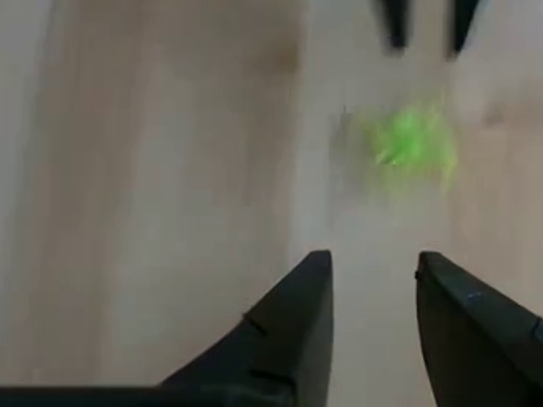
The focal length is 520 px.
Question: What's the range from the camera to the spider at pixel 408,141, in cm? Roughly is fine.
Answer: 15

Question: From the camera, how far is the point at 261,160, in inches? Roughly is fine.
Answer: 6

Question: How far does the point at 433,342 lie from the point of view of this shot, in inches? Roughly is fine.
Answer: 4

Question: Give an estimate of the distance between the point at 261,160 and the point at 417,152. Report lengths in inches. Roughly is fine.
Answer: 2

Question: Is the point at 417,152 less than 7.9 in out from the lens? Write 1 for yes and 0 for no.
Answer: 1

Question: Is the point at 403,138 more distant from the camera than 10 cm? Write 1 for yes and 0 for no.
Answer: 1

